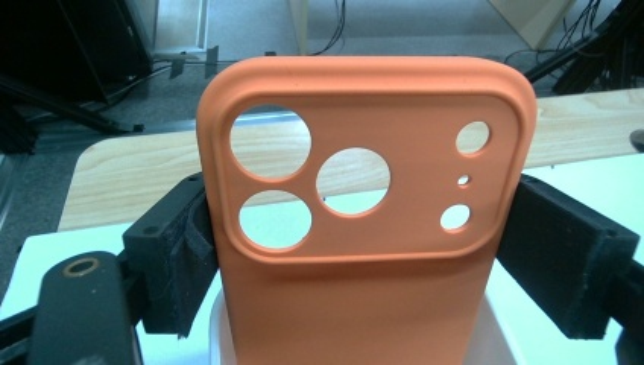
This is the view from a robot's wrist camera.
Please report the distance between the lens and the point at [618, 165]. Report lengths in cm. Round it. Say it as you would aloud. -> twenty-nine centimetres
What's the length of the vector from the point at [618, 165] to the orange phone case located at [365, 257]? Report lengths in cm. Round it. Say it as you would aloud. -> thirty-three centimetres
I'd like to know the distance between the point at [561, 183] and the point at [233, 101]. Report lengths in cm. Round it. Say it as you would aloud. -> thirty centimetres
